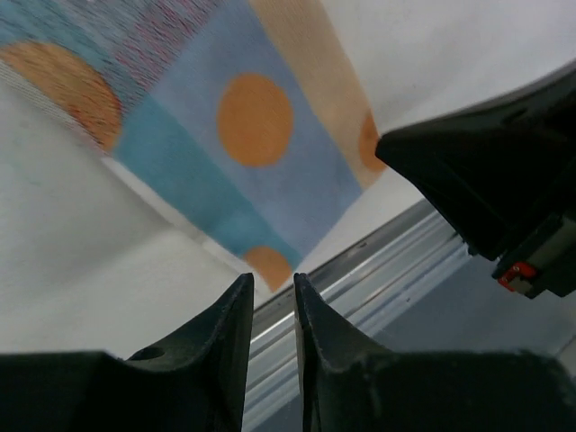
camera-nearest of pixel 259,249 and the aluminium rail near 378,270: Pixel 259,249.
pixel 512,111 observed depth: 0.129 m.
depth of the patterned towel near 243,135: 0.190 m.
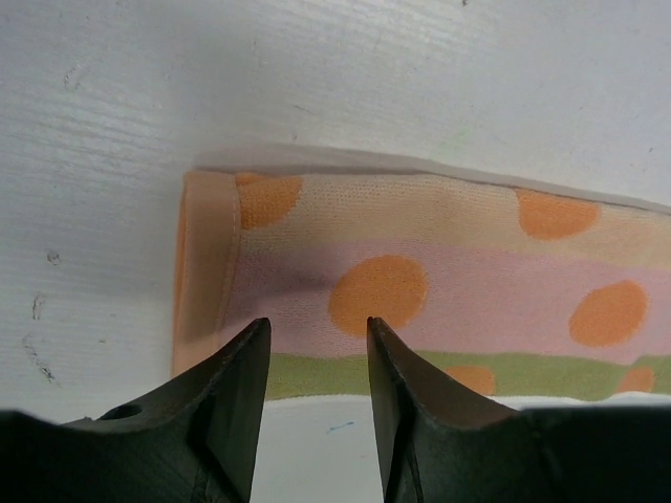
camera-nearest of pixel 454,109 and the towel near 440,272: Pixel 454,109.
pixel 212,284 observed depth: 0.151 m.
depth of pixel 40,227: 0.134 m.
